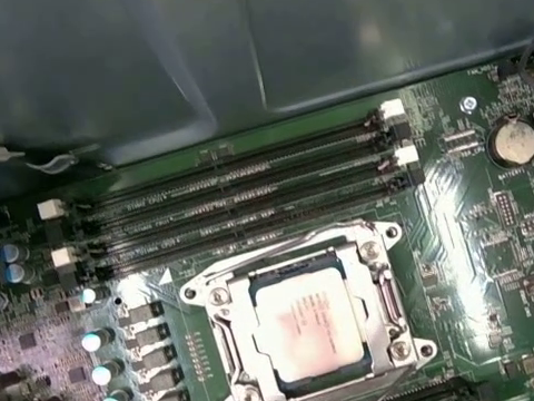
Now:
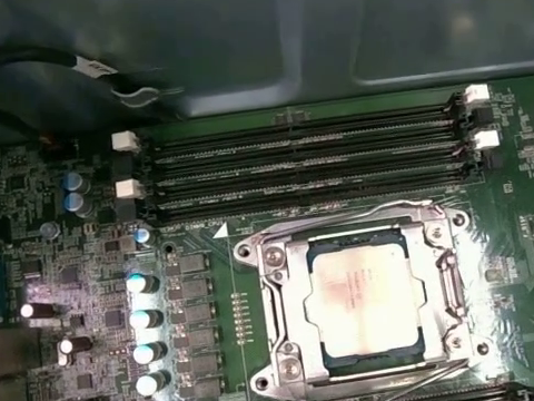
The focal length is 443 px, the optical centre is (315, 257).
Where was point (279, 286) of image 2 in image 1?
[228, 323]
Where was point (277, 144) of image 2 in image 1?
[205, 183]
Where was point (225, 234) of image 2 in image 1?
[169, 279]
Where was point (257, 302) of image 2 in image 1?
[210, 340]
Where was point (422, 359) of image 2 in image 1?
[370, 370]
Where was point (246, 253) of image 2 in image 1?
[192, 294]
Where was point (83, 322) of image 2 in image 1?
[50, 383]
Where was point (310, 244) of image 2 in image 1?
[251, 278]
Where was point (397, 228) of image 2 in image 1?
[332, 251]
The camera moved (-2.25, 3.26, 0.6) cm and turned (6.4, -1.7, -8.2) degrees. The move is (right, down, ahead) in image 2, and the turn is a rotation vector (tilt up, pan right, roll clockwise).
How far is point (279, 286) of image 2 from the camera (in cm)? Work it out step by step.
In image 1: (228, 323)
Lens distortion: small
Corrected for the turn = (228, 323) rotated by (-6.4, 1.7, 8.2) degrees = (228, 361)
Disparity in y = 361 - 286 = 75 px
Pixels from centre = 361 - 257 = 104 px
Depth = (focal length × move down - pixels from centre × move ahead) / disparity = (443 × 3.26 - 104 × 0.6) / 75 = (1444.18 - 62.4) / 75 = 1381.78 / 75 = 18.4 cm
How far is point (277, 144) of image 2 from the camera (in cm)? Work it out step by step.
In image 1: (205, 183)
Lens distortion: small
Corrected for the turn = (205, 183) rotated by (-6.4, 1.7, 8.2) degrees = (228, 220)
Disparity in y = 220 - 144 = 76 px
Pixels from centre = 220 - 257 = -37 px
Depth = (focal length × move down - pixels from centre × move ahead) / disparity = (443 × 3.26 - (-37) × 0.6) / 76 = (1444.18 - (-22.2)) / 76 = 1466.38 / 76 = 19.3 cm
